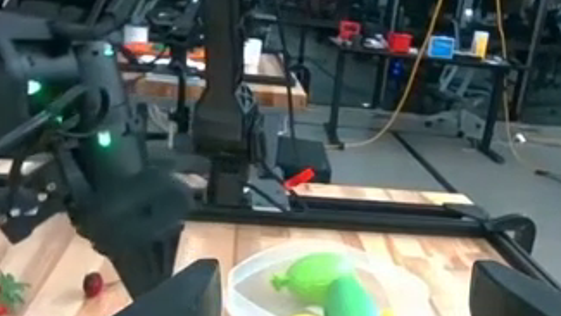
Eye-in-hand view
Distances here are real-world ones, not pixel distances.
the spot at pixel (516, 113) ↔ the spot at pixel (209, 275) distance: 17 feet
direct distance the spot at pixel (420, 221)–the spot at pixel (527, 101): 15 feet
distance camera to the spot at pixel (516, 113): 16 feet
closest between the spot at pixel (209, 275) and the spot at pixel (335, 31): the spot at pixel (209, 275)
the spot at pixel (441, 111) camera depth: 16 feet
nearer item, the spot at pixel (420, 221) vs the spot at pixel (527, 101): the spot at pixel (420, 221)
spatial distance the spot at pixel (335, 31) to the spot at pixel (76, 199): 14 feet
